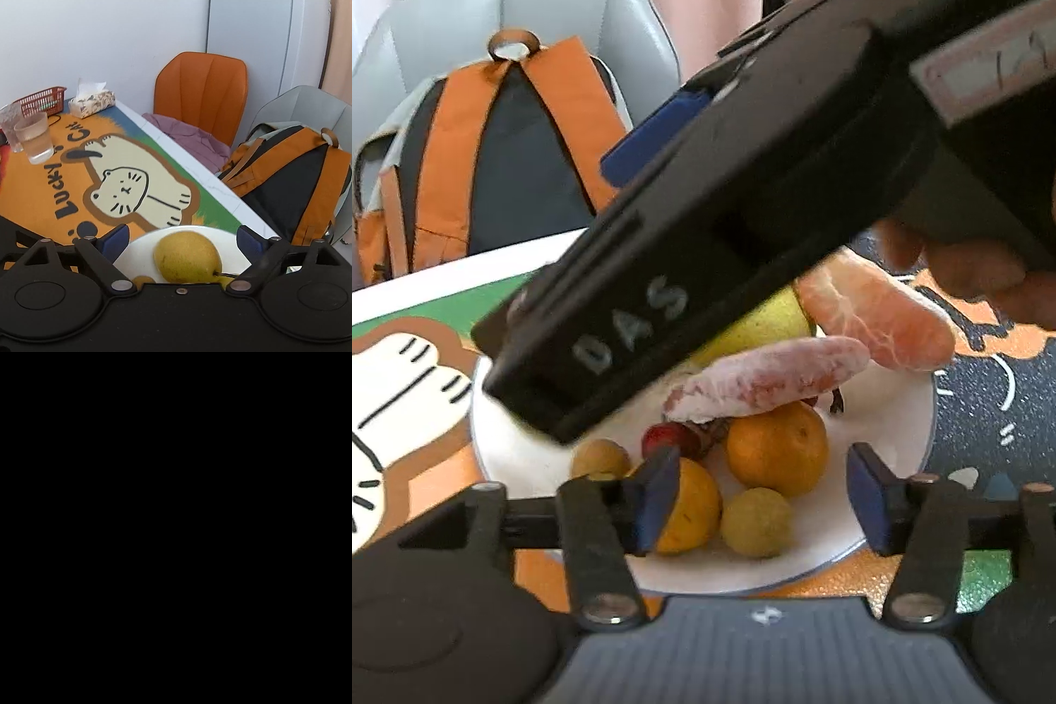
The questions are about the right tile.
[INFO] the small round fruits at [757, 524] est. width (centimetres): 2.7
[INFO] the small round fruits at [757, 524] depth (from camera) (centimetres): 18.2
